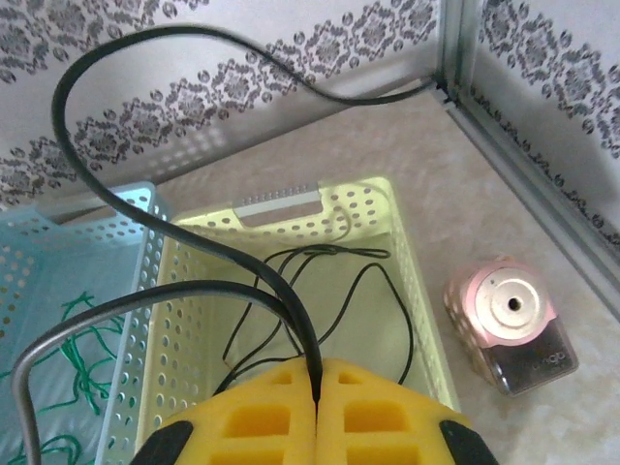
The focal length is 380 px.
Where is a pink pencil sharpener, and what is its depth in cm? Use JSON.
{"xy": [505, 319], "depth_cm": 24.5}
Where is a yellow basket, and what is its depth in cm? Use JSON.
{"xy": [356, 213], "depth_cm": 35.9}
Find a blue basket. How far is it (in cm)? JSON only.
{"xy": [56, 259], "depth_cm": 45.7}
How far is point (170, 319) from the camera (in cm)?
31.8
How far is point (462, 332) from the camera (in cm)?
28.4
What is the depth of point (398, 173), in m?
0.427
